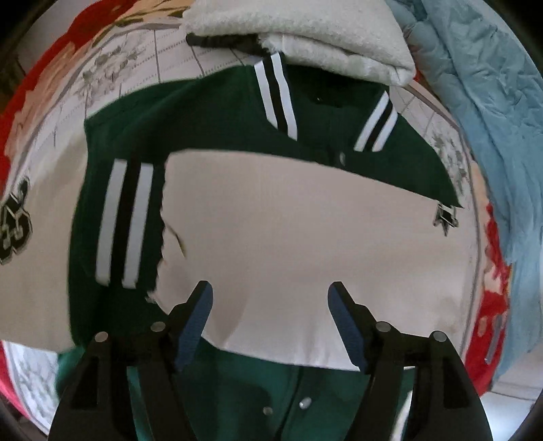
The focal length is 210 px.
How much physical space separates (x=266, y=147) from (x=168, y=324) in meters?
0.199

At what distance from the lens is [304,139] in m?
0.232

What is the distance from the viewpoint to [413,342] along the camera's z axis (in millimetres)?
62

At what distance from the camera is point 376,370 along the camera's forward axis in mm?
51

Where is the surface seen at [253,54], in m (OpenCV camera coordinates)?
(-0.034, -0.283, 0.244)

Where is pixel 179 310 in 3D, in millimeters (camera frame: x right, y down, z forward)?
(-43, 36, 82)

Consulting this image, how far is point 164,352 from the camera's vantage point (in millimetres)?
60

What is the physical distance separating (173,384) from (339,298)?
83 mm

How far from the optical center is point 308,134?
232 millimetres

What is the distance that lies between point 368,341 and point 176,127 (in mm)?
242

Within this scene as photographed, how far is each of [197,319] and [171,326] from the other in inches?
0.68

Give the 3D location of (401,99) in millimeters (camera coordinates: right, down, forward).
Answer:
(293, -304, 340)

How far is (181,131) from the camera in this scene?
189 millimetres

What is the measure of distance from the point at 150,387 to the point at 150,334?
28mm

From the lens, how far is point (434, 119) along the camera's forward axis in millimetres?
363

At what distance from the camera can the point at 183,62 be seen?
0.218 m

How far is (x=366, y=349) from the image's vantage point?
6.6 cm
